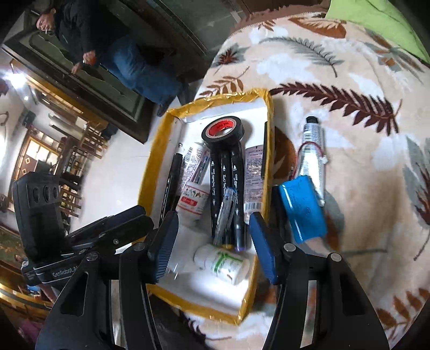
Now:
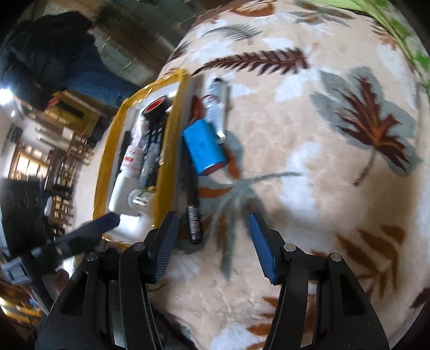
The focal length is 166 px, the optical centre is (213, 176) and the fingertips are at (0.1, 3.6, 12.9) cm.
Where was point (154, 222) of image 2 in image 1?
[244, 298]
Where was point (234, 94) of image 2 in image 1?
[329, 143]
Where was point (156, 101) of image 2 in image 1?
[220, 120]
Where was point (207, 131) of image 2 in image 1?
[313, 193]
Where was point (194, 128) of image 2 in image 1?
[298, 186]
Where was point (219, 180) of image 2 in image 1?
[316, 248]
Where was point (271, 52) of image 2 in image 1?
[363, 98]
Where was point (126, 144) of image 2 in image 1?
[177, 170]
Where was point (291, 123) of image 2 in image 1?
[387, 199]
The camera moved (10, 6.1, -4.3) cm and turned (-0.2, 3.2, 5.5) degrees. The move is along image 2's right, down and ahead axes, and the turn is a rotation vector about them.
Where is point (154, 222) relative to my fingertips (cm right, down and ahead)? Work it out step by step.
In image 1: (244, 298)
Lens distortion: too large to triangulate
Estimated depth ~ 17.1 cm
Right of the camera ~ -6.5 cm
Down from the camera ~ 5.1 cm
Offset = (right, down, depth) - fingertips = (-6.5, 5.1, 17.1) - (0.1, 3.6, 12.9) = (-6.6, 1.5, 4.2) cm
Is that point where the fingertips would close? no
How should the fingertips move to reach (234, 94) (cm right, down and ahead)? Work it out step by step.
In image 1: (329, 143)
Lens distortion: too large to triangulate
Estimated depth ~ 21.3 cm
Right of the camera ~ 3.0 cm
Down from the camera ~ -11.5 cm
Offset = (right, down, depth) - fingertips = (3.0, -11.5, 21.3) - (0.1, 3.6, 12.9) = (2.9, -15.1, 8.4) cm
Is that point where the fingertips would close? no
